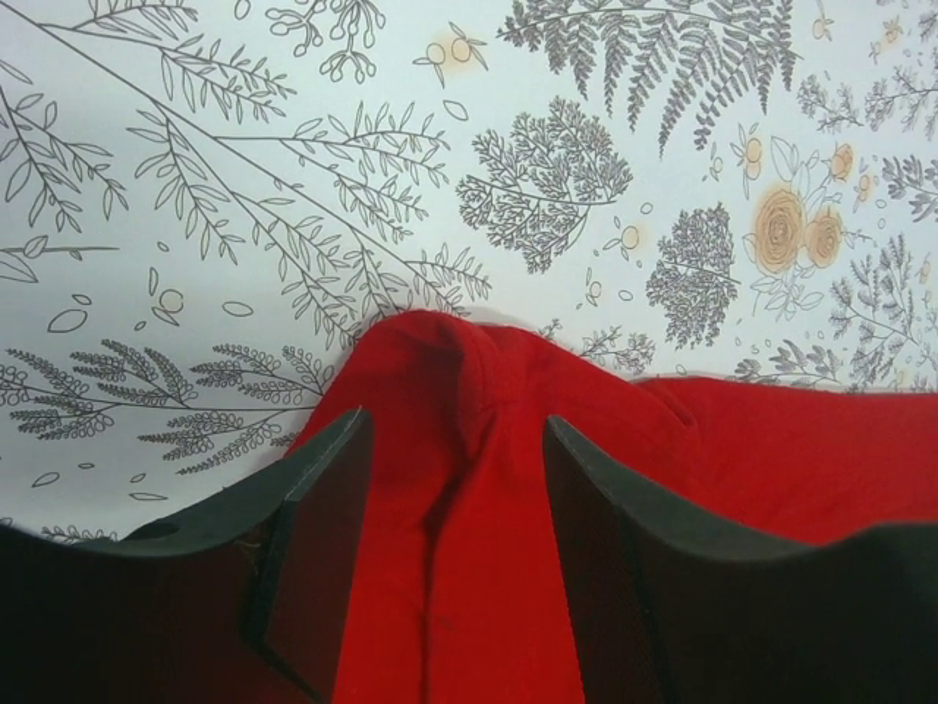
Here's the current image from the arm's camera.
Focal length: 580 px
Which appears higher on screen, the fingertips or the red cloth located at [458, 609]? The fingertips
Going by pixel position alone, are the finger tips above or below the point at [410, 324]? Below
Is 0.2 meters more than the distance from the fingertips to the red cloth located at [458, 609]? Yes
